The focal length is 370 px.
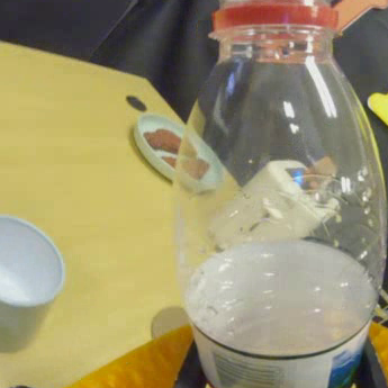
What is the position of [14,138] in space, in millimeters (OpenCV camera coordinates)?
(-288, -96, 526)

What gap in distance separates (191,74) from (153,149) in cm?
40.2

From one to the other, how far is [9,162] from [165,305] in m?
0.307

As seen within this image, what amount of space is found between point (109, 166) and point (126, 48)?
0.683 m

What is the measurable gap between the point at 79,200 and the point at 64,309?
20.2 centimetres

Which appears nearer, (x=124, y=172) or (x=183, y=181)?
(x=183, y=181)

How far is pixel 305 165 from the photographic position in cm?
8.1

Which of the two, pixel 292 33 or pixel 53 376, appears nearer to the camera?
pixel 292 33

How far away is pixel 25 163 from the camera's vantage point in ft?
1.627

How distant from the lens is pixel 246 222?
0.087 metres

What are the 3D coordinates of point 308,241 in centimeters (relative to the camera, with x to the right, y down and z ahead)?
(2.7, 1.3, 8.4)

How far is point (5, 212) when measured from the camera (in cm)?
40.7

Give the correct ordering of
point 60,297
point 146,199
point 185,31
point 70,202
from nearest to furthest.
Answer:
point 60,297 < point 70,202 < point 146,199 < point 185,31

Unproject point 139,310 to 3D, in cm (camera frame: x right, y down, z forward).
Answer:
(-6.6, 14.8, 39.3)

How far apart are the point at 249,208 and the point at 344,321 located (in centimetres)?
4.5

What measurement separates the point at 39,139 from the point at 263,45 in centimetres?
55.0

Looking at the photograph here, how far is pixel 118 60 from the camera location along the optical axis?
110.3 cm

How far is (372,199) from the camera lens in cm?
8.8

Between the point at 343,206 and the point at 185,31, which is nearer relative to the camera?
the point at 343,206

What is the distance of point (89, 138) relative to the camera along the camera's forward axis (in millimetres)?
644

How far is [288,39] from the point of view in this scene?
0.082 metres

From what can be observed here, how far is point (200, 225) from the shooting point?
0.095 m

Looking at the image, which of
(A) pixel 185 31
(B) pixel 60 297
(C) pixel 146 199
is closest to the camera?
(B) pixel 60 297
